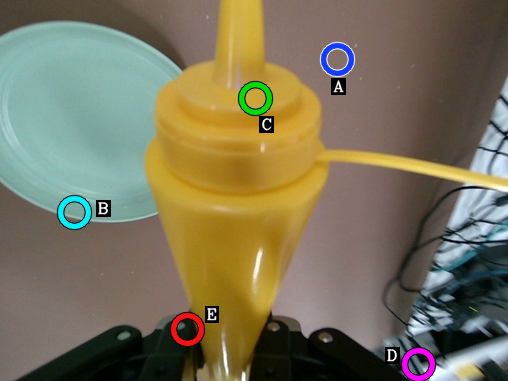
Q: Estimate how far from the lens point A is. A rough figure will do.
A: Around 31 cm.
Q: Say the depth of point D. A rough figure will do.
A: Around 84 cm.
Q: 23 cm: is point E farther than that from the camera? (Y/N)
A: N.
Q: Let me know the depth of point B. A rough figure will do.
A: Around 32 cm.
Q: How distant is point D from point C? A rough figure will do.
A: Around 103 cm.
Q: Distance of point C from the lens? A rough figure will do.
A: Around 7 cm.
